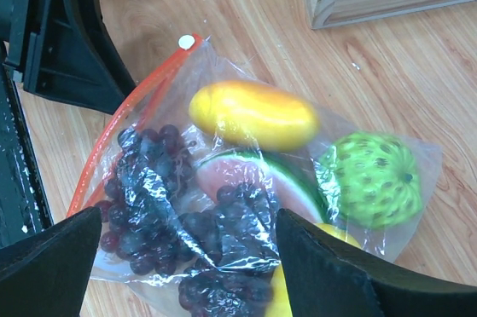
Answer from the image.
In this image, which is closer: the yellow fruit at 247,112 or the green leafy ball?
=> the green leafy ball
I need the width of the green leafy ball.
=> 0.069m
What would a ruler say the yellow fruit at 247,112 is, lengthwise?
=> 0.114m
What's the camera's distance to the bag?
=> 0.277m
